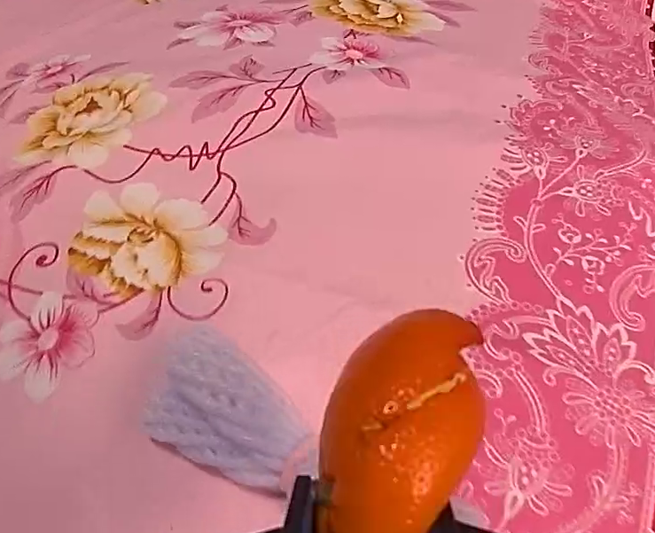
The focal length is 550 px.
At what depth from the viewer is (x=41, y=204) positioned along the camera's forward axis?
0.33 meters

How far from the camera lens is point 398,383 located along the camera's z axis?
0.10m

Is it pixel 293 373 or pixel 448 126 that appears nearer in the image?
pixel 293 373

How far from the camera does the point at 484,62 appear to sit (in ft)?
1.36

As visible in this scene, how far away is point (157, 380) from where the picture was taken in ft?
0.82

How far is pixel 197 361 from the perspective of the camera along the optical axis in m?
0.23

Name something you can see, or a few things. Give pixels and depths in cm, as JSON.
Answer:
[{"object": "pink floral bedsheet", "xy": [364, 127], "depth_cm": 36.0}]

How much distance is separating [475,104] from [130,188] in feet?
0.80

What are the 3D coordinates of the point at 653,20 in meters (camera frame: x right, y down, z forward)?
(0.367, -0.306, 0.509)

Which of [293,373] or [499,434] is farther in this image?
[293,373]

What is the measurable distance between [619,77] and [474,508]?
15.98 inches

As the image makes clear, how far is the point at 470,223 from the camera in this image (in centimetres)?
30.9

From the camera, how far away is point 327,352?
25.9cm

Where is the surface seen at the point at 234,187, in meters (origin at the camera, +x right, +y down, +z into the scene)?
(-0.057, -0.049, 0.330)

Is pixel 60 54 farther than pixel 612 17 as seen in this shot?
No

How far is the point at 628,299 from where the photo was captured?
276mm

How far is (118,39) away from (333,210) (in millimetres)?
307

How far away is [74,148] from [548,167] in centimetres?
32.5
